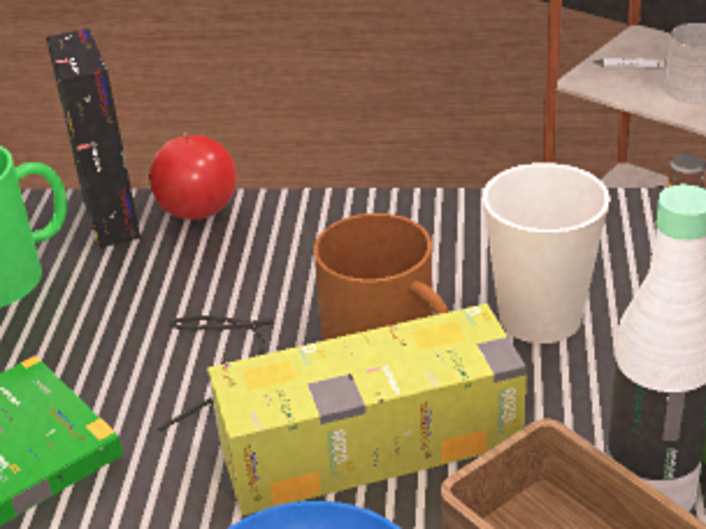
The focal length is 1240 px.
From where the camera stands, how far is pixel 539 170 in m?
0.947

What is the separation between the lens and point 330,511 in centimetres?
78.1

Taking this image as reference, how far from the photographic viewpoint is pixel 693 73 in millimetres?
1727

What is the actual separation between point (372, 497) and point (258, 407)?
10.3 cm

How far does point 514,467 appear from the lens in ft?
2.638

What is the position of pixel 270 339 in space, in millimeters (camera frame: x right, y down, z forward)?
(-65, 59, 974)

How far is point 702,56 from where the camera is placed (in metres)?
1.711

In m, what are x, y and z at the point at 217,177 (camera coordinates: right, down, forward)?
(-0.117, -0.075, 1.079)

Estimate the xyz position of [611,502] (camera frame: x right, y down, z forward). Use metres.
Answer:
(0.165, 0.151, 0.784)

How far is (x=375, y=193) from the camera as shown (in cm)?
113.5

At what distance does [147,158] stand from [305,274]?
1.741 meters

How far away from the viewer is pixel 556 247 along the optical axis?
883 mm

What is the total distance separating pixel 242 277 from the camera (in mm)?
1044

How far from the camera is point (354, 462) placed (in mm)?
827
